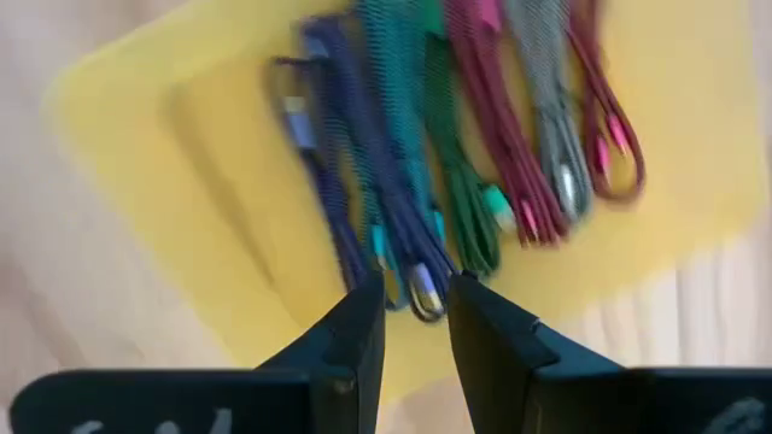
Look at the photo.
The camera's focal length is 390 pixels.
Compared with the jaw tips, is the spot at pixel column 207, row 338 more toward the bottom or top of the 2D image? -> bottom
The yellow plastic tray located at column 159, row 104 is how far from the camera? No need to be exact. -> 19 cm
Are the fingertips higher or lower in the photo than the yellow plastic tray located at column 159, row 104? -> lower
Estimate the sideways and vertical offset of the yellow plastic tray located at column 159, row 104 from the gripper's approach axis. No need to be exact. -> 12 cm to the left, then 4 cm up
